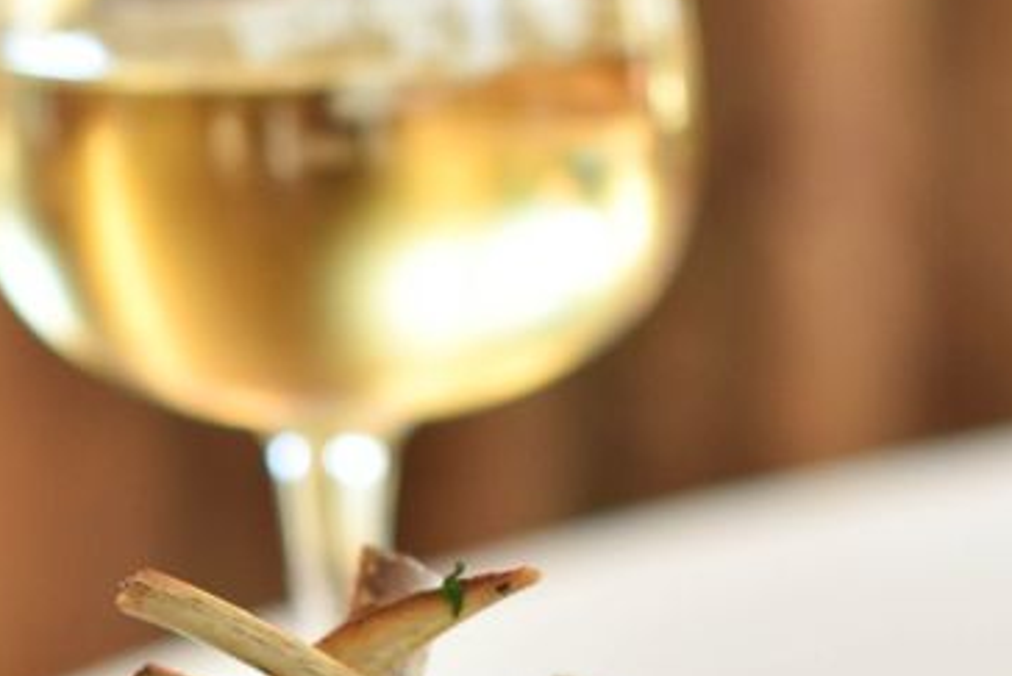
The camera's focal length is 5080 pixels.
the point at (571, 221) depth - 617 millimetres
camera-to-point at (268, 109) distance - 598 millimetres
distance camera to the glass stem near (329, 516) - 646 millimetres
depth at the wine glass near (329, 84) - 600 millimetres
